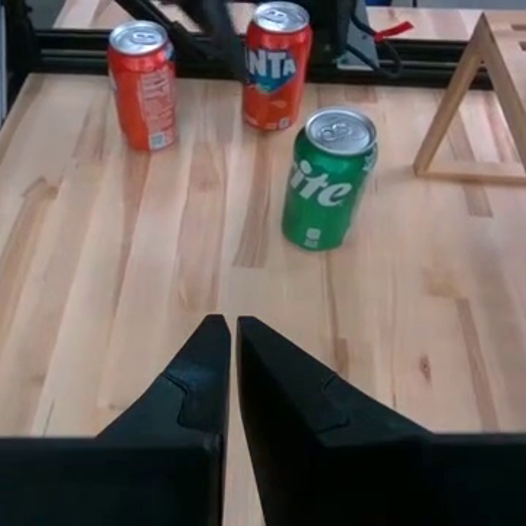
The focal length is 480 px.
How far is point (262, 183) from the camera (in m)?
0.50
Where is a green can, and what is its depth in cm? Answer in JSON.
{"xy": [336, 138], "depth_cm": 35.8}
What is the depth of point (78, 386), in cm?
38.2
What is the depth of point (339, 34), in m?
0.55
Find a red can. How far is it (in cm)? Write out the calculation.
Position in the image: (142, 70)
Edges: (112, 86), (173, 84)
Span in the image = √((173 - 112)² + (86 - 84)²) = 61 px
Actual span ≈ 6.0 cm
Depth = focal length · actual span / span in the image = 480 · 6.0 / 61 = 47.2 cm
